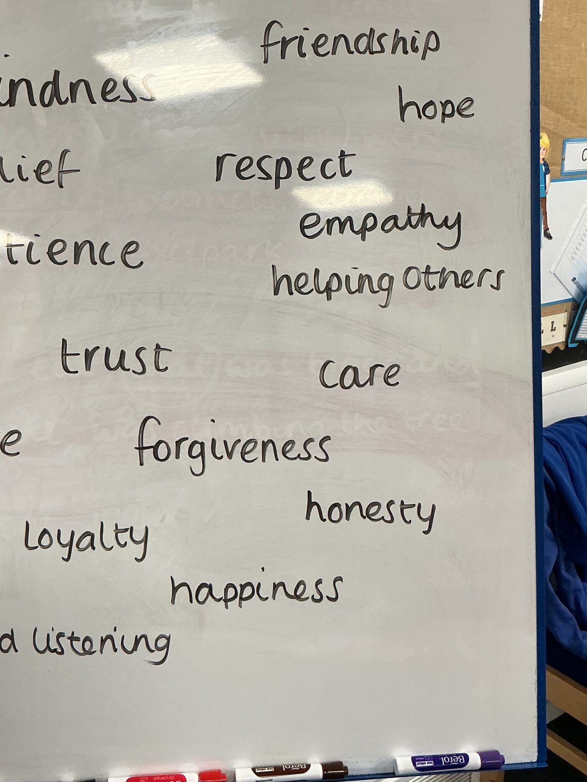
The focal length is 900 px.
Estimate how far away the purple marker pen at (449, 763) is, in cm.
98.1
